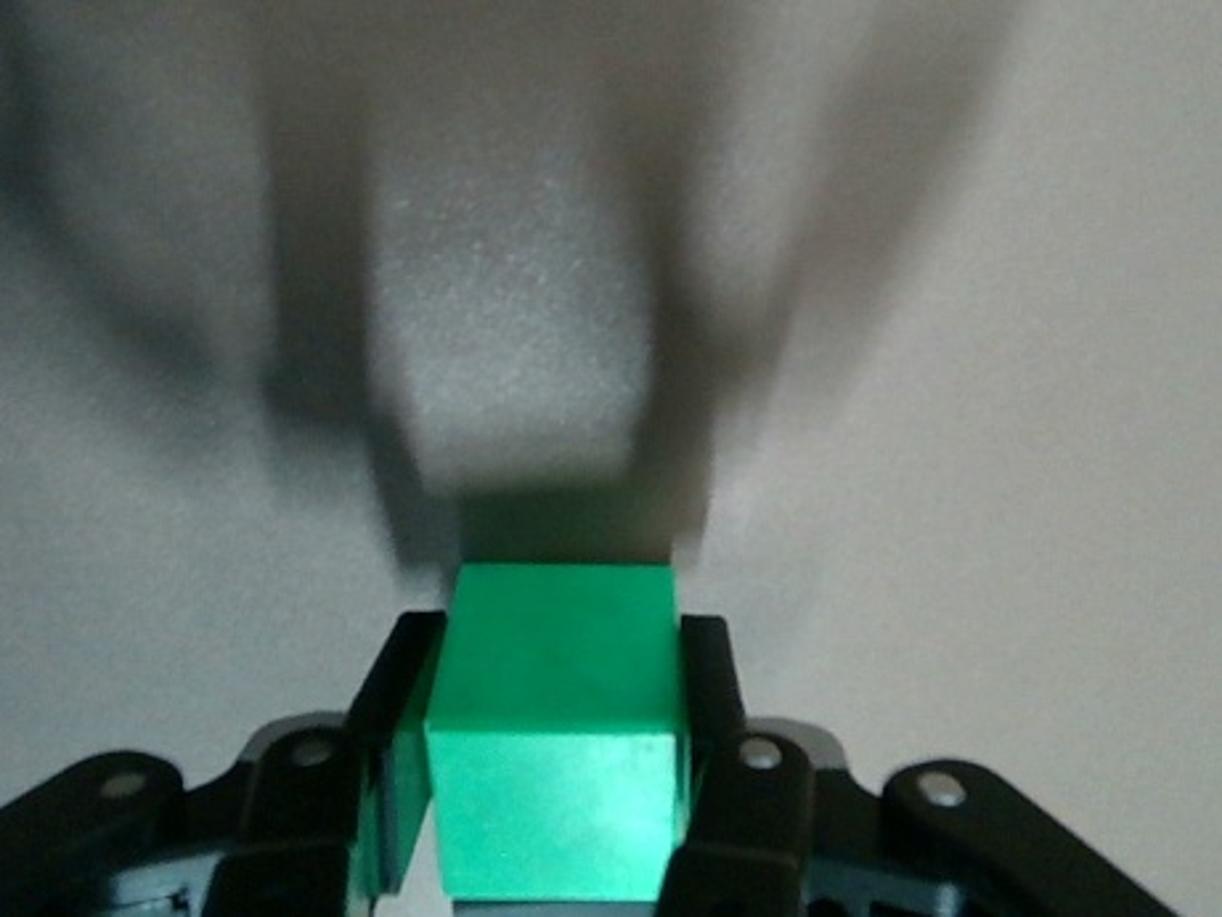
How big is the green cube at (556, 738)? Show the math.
Physical span ≈ 4.5 cm
Edges: (556, 565), (556, 899)
Apparent span = 899 − 565 = 334 px
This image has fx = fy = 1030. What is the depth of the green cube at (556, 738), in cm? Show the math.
Distance = focal length × physical span ÷ apparent span = 1030 × 4.5 ÷ 334 = 13.9 cm
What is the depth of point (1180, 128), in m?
0.126
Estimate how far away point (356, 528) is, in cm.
15.7
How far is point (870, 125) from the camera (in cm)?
12.3
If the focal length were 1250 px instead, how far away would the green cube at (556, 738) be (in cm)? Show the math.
Distance = focal length × physical span ÷ apparent span = 1250 × 4.5 ÷ 334 = 16.8 cm
